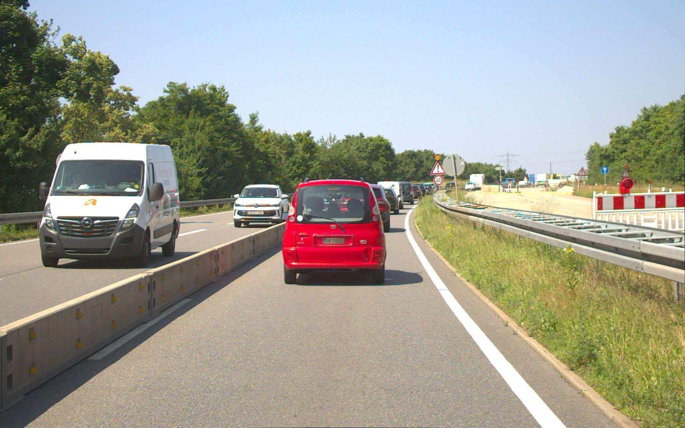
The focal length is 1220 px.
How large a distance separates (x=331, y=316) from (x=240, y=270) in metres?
7.71

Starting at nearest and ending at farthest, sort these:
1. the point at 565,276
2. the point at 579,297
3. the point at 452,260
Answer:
the point at 579,297
the point at 565,276
the point at 452,260

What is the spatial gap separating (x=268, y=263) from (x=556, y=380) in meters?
15.1

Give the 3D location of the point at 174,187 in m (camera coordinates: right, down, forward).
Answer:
(-3.40, -0.47, 25.17)

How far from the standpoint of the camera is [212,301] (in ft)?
53.9

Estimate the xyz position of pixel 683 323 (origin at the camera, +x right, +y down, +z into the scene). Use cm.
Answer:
(300, 99, 1071)

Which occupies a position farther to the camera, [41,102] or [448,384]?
[41,102]

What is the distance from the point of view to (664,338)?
34.0ft

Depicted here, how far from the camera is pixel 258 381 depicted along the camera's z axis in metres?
9.77

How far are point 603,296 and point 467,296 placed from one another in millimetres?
4714

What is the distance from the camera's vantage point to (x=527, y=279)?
15.5 metres

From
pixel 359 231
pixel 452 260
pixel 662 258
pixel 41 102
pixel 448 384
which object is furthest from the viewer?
pixel 41 102

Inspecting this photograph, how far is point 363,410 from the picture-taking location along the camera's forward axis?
8.38 metres

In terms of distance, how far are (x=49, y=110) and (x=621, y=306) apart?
40.5 metres

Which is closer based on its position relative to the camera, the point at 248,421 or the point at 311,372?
the point at 248,421

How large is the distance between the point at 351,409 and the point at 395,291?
9834 millimetres

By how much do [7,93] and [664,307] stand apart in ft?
130

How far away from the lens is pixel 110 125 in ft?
215

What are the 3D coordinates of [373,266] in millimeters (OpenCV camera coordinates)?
(499, 871, 18650)

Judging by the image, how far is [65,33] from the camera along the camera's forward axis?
6184 cm

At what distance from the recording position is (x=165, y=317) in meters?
14.2

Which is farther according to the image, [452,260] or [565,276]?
[452,260]

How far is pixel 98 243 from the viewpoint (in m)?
23.7
